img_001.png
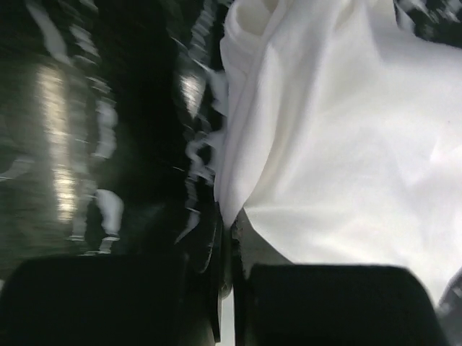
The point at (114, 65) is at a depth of 11 cm.
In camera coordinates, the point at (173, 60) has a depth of 12 cm.
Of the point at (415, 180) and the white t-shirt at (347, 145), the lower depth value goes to the white t-shirt at (347, 145).
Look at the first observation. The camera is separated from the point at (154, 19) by 11 cm.
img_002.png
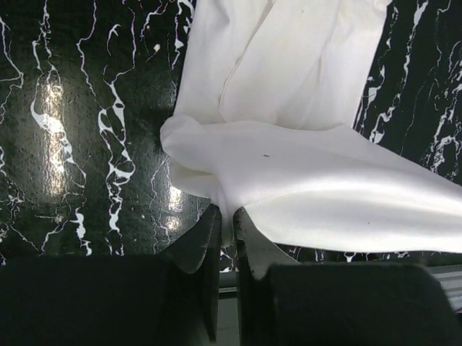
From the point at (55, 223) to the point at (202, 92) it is 20 cm.
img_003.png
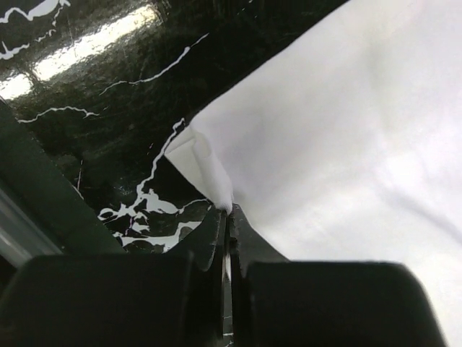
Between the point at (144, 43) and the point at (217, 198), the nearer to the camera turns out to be the point at (144, 43).
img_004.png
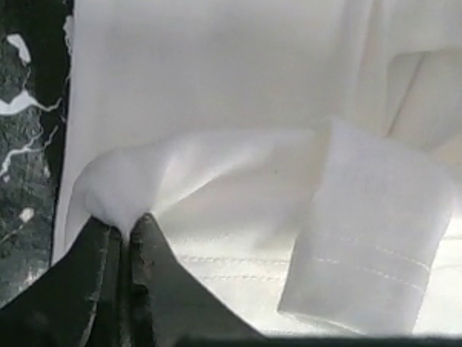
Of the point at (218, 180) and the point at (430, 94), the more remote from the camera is the point at (430, 94).
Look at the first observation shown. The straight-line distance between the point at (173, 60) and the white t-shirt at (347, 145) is 11 cm.
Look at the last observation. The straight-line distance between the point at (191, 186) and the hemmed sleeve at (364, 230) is 5 cm.
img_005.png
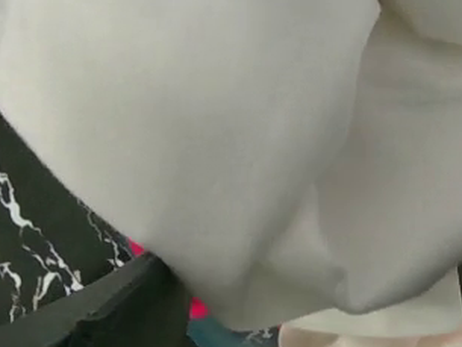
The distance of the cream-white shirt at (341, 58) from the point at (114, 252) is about 32 cm.
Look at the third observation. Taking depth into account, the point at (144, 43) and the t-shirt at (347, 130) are 11 cm apart.
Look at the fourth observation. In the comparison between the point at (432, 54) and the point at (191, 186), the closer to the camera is the point at (191, 186).
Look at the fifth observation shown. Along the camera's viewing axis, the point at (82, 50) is 12 cm out.
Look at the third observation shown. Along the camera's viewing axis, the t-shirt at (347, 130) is 15 cm out.
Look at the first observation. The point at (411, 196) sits 20 cm from the camera.
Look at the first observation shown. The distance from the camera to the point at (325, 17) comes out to 13 cm.
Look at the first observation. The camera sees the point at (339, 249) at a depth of 19 cm.
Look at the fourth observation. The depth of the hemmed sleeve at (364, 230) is 16 cm.
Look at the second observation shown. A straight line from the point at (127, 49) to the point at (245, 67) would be 12 cm long.
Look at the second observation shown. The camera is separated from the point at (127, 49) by 26 cm.
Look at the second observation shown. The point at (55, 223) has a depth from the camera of 28 cm.
